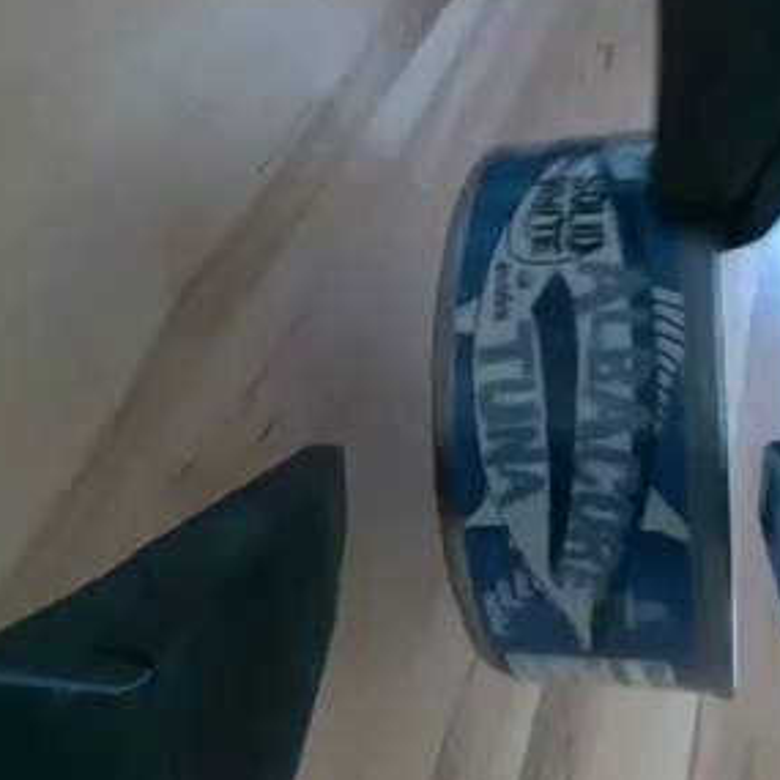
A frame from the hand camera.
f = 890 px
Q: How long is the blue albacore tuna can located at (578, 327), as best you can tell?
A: 6.7 centimetres
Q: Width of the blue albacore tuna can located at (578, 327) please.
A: 3.3 centimetres
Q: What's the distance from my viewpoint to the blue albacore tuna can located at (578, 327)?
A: 10.2 centimetres
